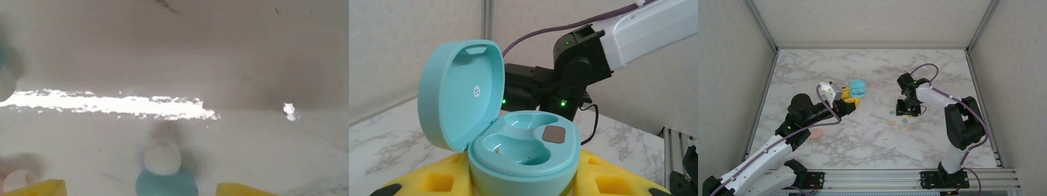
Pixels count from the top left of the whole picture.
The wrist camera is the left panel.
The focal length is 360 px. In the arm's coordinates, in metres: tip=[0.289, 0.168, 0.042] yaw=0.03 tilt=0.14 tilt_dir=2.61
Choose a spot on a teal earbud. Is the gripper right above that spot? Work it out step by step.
Teal earbud: at (167, 190)
Where the gripper would land: (154, 133)
Error right in the image ≈ 0.005 m
Error up in the image ≈ -0.014 m
Image right, in the arm's axes = (cos(yaw), sin(yaw)) = (cos(0.03), sin(0.03)) = (1.000, 0.030)
Image up, in the arm's axes = (-sin(yaw), cos(yaw)) = (-0.030, 1.000)
Move = error right · image right + error up · image up = 0.005 · (1.000, 0.030) + (-0.014) · (-0.030, 1.000) = (0.005, -0.014) m
Target = tip + move = (0.289, 0.168) + (0.005, -0.014) = (0.294, 0.154) m
Distance to move = √(0.005² + (-0.014)²) = 0.015 m
Lined up (within 0.02 m)? 0.015 < 0.02, so yes
